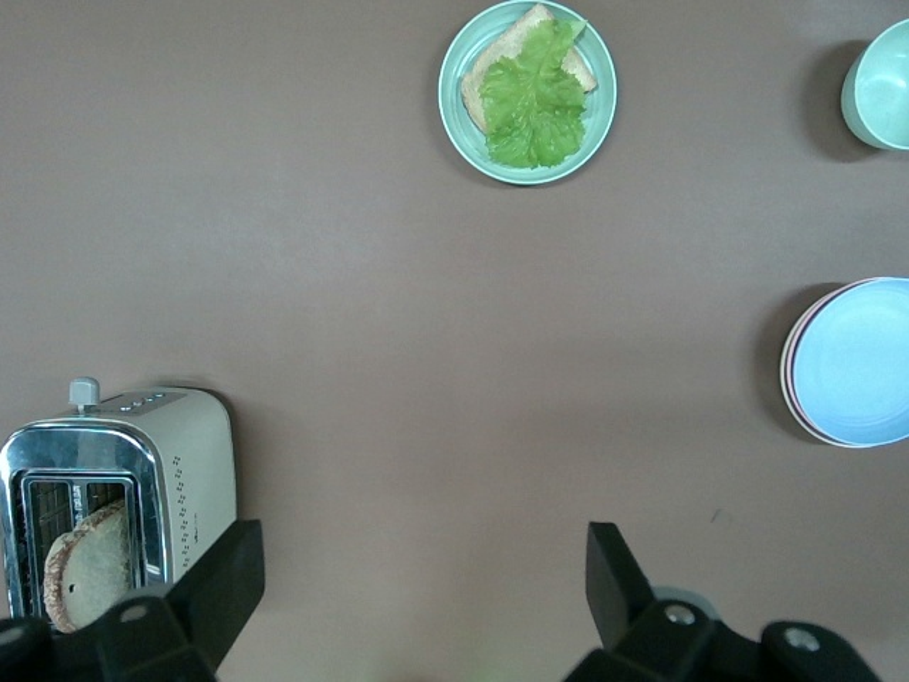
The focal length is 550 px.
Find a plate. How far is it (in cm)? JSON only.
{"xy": [850, 355], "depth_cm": 66.1}
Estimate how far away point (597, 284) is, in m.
0.660
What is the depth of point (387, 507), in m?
0.697
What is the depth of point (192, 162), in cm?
64.0
